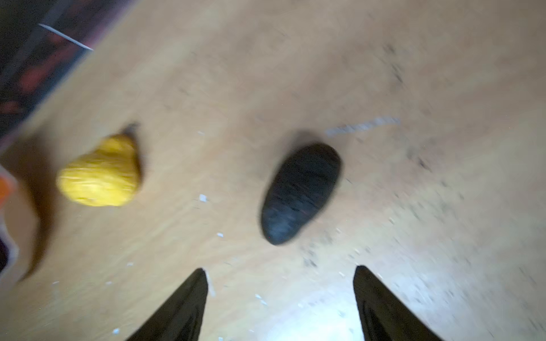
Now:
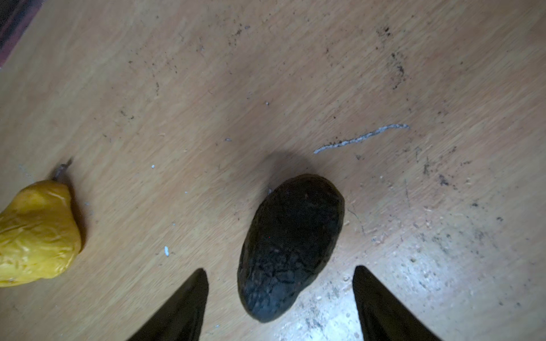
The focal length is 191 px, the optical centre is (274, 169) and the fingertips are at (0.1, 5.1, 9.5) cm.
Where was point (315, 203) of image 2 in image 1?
[322, 158]
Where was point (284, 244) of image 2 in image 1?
[297, 181]
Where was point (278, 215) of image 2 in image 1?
[295, 162]
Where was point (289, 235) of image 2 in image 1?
[301, 175]
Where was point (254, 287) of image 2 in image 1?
[271, 213]
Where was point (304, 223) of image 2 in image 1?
[312, 169]
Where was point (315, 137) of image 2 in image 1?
[328, 122]
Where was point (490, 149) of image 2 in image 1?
[459, 143]
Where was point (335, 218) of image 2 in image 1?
[336, 172]
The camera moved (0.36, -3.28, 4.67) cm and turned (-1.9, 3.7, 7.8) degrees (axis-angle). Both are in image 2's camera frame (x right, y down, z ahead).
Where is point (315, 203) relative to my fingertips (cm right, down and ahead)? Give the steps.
Same point in image 1: (322, 158)
Lens distortion: small
With the camera's turn undone = (322, 158) rotated by (1.9, -3.7, -7.8) degrees = (307, 146)
Disparity in y = 146 - 203 = -57 px
Pixels from centre = 146 - 169 = -23 px
Depth = (focal length × move down - pixels from centre × move ahead) / disparity = (191 × (-3.28) - (-23) × 4.67) / (-57) = (-626.48 - (-107.41)) / (-57) = -519.07 / (-57) = 9.1 cm
Right of the camera = (x - centre x) × depth / focal length = (315 - 274) × 9.1 / 191 = 2.0 cm
Down from the camera = (y - centre y) × depth / focal length = (203 - 169) × 9.1 / 191 = 1.6 cm
From the fingertips = (right, down, depth) - fingertips = (2.0, 1.6, 9.1) - (0.1, 5.1, 9.5) = (1.9, -3.5, -0.4) cm
If I closed now, would that point be between the fingertips? no
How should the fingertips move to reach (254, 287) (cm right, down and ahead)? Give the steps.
Same point in image 1: (271, 213)
Lens distortion: small
With the camera's turn undone = (271, 213) rotated by (1.9, -3.7, -7.8) degrees = (264, 207)
Disparity in y = 207 - 287 = -80 px
Pixels from centre = 207 - 169 = 38 px
Depth = (focal length × move down - pixels from centre × move ahead) / disparity = (191 × (-3.28) - 38 × 4.67) / (-80) = (-626.48 - 177.46) / (-80) = -803.94 / (-80) = 10.0 cm
Right of the camera ≈ -1.1 cm
Down from the camera ≈ 5.8 cm
From the fingertips = (right, down, depth) - fingertips = (-1.1, 5.8, 10.0) - (0.1, 5.1, 9.5) = (-1.2, 0.7, 0.5) cm
If I closed now, would that point be between the fingertips? yes
